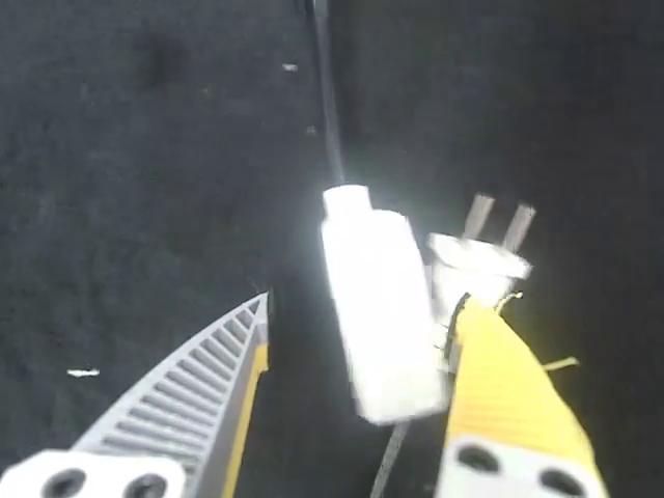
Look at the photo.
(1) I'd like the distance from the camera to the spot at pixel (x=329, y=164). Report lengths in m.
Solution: Looks like 0.125 metres.
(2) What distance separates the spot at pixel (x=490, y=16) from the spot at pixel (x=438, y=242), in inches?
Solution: That's roughly 2.3 inches.
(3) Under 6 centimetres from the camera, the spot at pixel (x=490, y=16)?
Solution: No.
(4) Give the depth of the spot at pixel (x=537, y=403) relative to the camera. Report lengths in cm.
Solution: Its depth is about 8.9 centimetres.
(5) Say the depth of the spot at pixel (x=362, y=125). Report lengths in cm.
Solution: Somewhere near 12.3 centimetres.
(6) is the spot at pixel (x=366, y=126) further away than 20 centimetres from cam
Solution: No.
